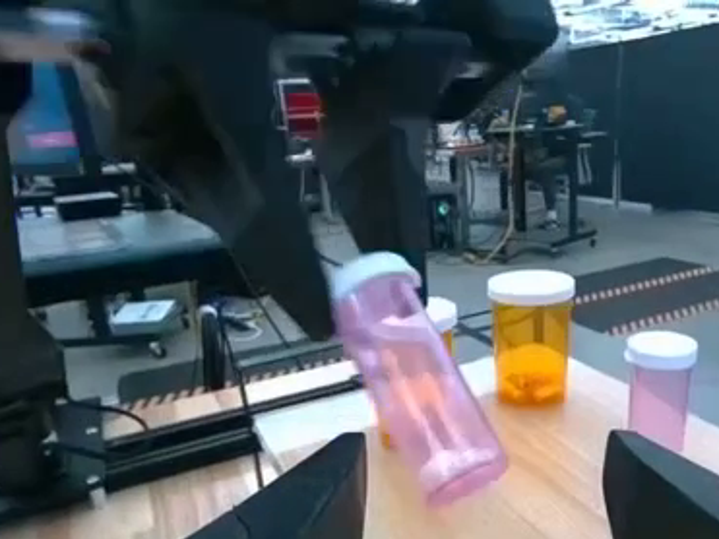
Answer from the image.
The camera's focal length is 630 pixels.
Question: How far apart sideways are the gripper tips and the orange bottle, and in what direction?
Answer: Right 4.2 centimeters

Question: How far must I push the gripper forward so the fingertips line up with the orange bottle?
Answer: Approx. 21.5 centimeters

